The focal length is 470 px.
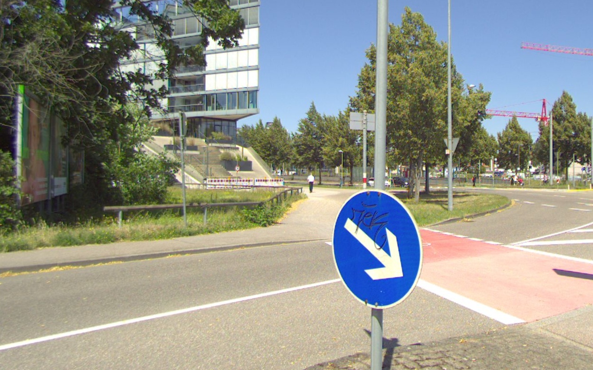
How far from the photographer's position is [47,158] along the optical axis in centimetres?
1478

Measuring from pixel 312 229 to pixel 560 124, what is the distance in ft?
246

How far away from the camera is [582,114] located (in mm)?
71989

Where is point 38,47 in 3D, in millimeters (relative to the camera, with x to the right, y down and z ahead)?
(-6953, -3603, 13176)

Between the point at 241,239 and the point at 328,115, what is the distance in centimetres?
6680

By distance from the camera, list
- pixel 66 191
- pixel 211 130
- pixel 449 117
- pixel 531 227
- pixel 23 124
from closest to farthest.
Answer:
pixel 23 124 < pixel 531 227 < pixel 66 191 < pixel 449 117 < pixel 211 130

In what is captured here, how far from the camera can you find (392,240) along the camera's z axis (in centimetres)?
1053

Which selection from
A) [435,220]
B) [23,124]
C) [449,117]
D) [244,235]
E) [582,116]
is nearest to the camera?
[244,235]

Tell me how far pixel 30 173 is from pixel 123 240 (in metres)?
4.02

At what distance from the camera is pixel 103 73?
54.1ft

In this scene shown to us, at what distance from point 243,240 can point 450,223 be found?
23.0 feet

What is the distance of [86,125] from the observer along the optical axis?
1415 centimetres

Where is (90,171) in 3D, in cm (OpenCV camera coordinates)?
(-1039, -70, 2475)

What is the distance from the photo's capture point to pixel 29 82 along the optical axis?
1360 cm

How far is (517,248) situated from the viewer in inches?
359

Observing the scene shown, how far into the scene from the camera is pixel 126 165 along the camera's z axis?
24528mm

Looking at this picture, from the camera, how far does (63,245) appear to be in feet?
32.7

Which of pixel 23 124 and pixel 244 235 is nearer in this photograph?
pixel 244 235

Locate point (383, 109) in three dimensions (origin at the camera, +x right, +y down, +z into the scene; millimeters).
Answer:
(4963, -4104, 26052)

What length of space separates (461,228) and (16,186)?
11053 mm

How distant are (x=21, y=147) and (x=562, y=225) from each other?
14372 mm

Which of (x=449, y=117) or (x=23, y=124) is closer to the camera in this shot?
(x=23, y=124)

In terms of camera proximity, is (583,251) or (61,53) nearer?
(583,251)
